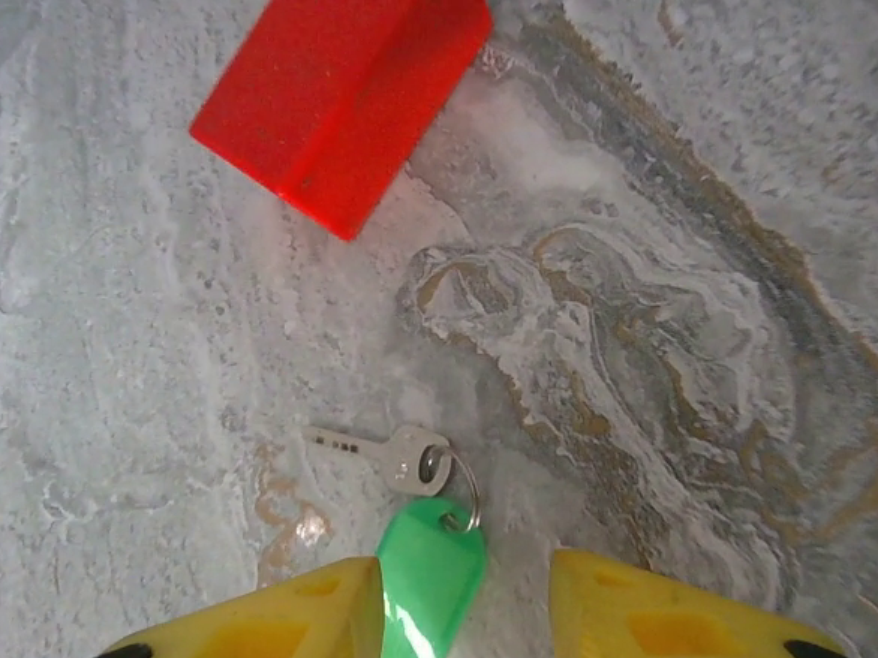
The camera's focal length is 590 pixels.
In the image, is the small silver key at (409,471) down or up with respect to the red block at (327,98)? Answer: Down
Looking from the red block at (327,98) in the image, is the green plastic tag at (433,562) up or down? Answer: Down
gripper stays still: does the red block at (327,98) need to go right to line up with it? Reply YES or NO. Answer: YES
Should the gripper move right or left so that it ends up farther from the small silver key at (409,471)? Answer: Right
